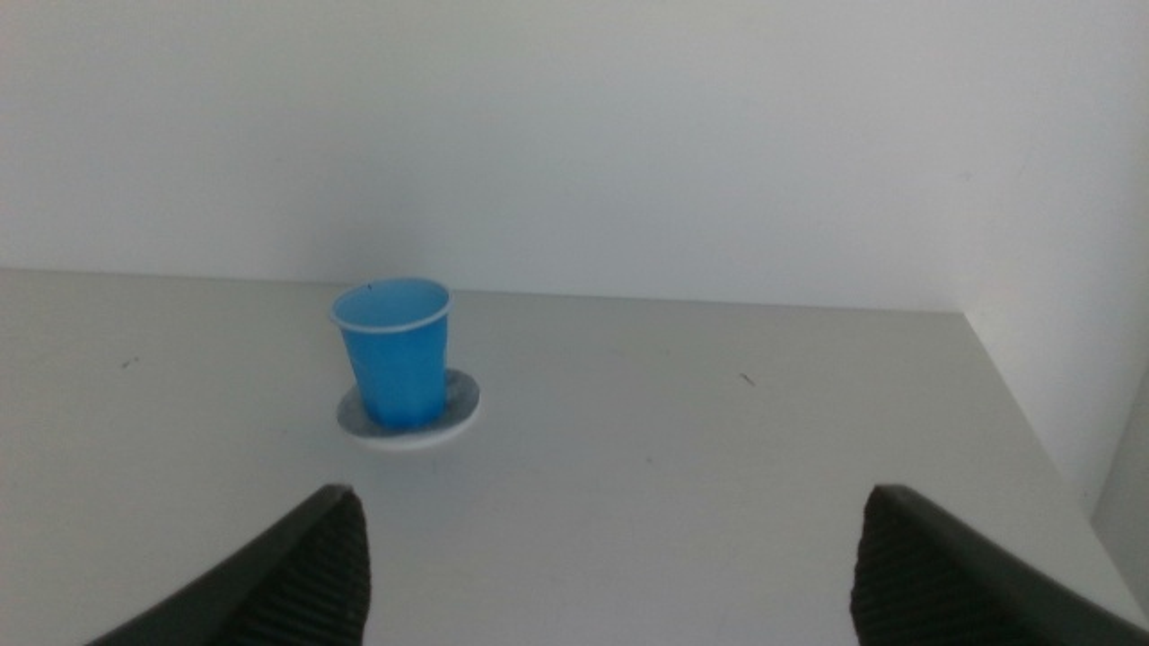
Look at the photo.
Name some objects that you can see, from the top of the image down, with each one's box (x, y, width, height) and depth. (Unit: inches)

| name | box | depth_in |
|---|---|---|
| blue plastic cup | [330, 278, 122, 151] | 17.8 |
| round silver coaster | [338, 368, 141, 84] | 20.1 |

